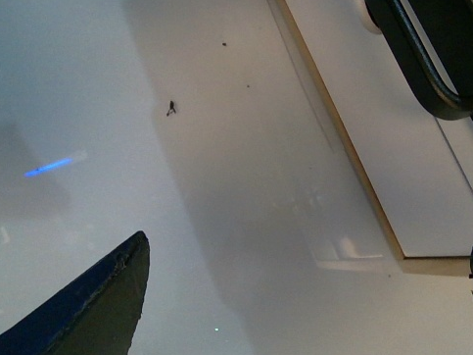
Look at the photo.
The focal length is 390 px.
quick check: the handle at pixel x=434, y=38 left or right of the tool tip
Right!
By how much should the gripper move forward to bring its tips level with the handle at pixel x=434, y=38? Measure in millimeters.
100 mm ahead.
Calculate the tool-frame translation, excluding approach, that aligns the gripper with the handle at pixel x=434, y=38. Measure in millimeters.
Shift 61 mm right and 30 mm up.
